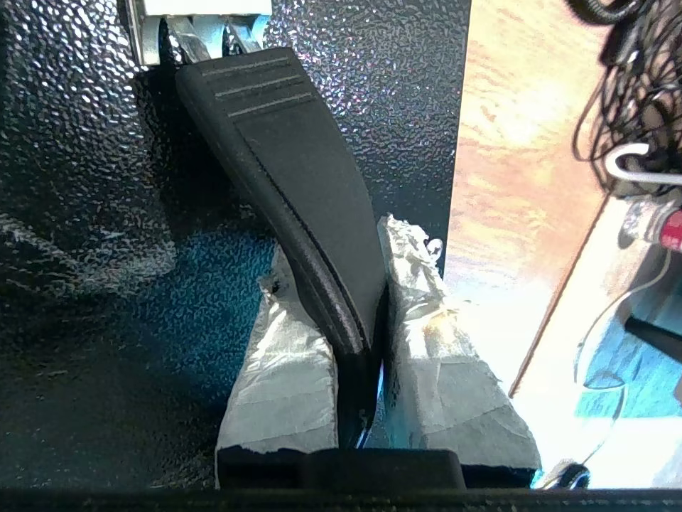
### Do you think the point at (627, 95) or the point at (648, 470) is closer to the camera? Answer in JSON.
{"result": "point at (627, 95)"}

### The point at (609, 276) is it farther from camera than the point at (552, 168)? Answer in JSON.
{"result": true}

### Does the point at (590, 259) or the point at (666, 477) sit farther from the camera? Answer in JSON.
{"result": "point at (666, 477)"}

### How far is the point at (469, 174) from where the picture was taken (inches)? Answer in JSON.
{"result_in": 22.7}

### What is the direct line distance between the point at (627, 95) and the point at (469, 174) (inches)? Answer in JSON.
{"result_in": 12.6}

